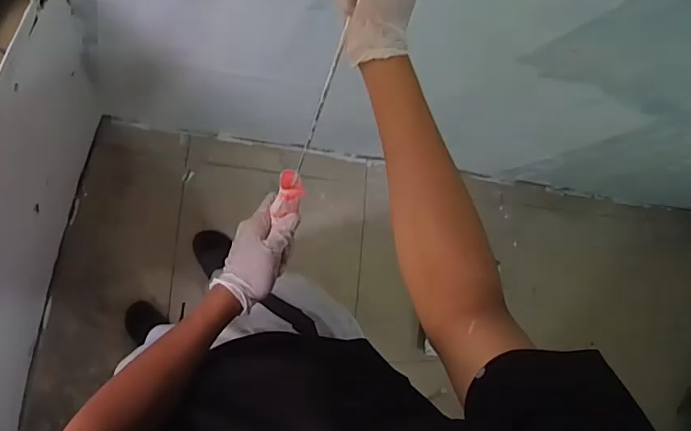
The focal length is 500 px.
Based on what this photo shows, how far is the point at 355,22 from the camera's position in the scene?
437 millimetres

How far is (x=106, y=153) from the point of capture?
1.358m

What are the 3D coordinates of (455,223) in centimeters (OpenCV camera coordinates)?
(10.1, 0.8, 45.0)

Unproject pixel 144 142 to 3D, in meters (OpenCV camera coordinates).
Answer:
(-0.610, -0.218, 1.419)

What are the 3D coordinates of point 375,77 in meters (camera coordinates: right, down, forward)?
(0.030, -0.128, 0.454)

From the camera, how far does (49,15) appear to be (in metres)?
0.690

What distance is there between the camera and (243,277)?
543mm

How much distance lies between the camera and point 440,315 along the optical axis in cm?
44.4

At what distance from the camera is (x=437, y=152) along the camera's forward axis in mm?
455

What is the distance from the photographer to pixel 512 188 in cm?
203.5

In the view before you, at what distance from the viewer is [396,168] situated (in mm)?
465

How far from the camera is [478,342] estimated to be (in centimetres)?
38.1
